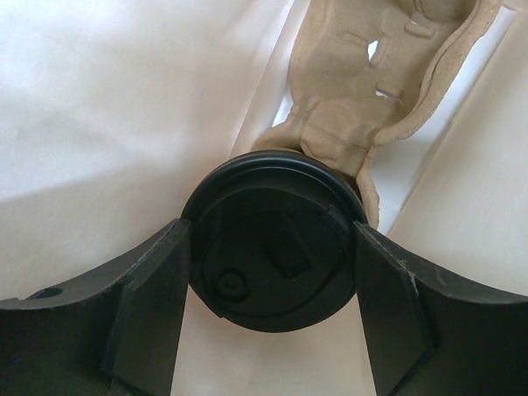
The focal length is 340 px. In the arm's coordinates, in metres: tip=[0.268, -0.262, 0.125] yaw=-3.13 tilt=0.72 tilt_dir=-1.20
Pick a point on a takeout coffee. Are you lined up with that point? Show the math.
Takeout coffee: pixel (262, 269)
Spot straight below the gripper: (272, 230)
Offset right in the image ≈ -0.001 m
Offset up in the image ≈ -0.013 m
Image right, in the arm's axes = (cos(yaw), sin(yaw)) = (cos(-3.13), sin(-3.13)) = (-1.000, -0.012)
Image up, in the arm's axes = (-sin(yaw), cos(yaw)) = (0.012, -1.000)
Move = offset right × image right + offset up × image up = -0.001 × (-1.000, -0.012) + (-0.013) × (0.012, -1.000) = (0.001, 0.013) m
Goal = tip + move = (0.268, -0.262) + (0.001, 0.013) = (0.269, -0.249) m
Length of the move = √(0.001² + 0.013²) = 0.013 m
Lined up (within 0.02 m)? 0.013 < 0.02, so yes
